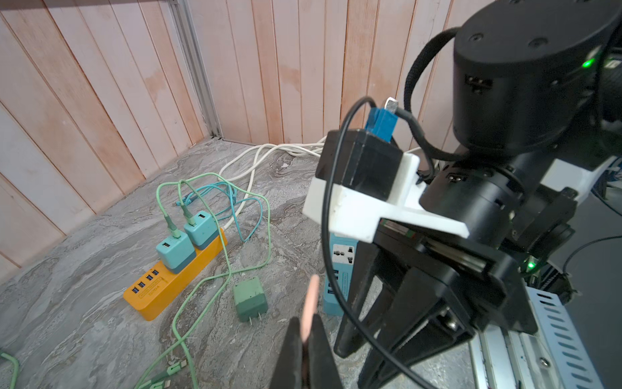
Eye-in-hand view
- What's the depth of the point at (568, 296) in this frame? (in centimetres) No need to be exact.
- Maybe 33 centimetres.
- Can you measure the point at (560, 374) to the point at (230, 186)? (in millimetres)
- Around 572 millimetres.
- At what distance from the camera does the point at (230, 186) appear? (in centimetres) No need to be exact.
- That's 51 centimetres.
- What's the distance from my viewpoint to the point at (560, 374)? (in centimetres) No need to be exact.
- 26 centimetres.
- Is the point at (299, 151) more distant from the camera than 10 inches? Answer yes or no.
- Yes
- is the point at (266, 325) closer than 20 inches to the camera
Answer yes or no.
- Yes
